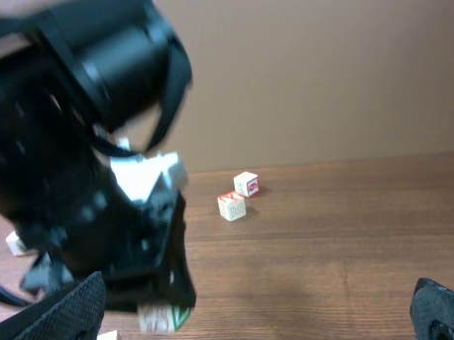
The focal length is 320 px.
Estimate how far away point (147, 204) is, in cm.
20.9
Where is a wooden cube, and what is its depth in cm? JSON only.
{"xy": [247, 180], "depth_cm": 52.2}
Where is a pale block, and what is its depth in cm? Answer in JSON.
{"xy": [232, 204], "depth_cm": 46.6}
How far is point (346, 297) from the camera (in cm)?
32.0
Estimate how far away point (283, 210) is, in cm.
47.9
